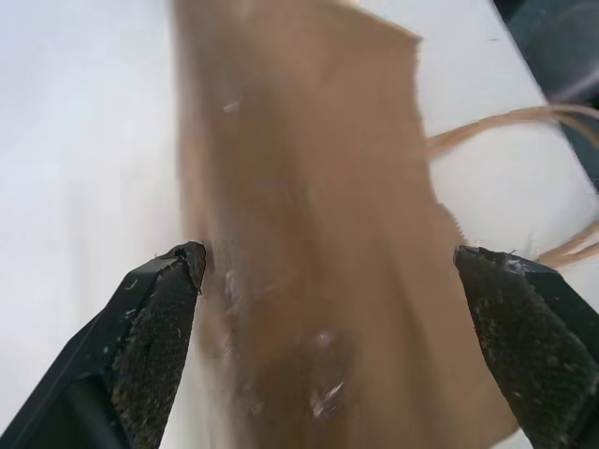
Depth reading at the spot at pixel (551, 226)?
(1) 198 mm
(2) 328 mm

(1) 198 mm

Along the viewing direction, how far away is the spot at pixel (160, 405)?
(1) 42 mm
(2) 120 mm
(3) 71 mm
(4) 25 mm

(3) 71 mm

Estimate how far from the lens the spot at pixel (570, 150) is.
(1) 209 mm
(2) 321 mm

(1) 209 mm

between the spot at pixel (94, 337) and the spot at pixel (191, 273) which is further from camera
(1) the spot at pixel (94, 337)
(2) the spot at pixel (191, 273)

(2) the spot at pixel (191, 273)

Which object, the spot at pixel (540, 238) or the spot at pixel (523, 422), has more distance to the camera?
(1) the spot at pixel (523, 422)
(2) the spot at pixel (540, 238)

(2) the spot at pixel (540, 238)

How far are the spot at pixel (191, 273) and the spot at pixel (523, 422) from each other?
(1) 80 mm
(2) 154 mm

(1) 80 mm

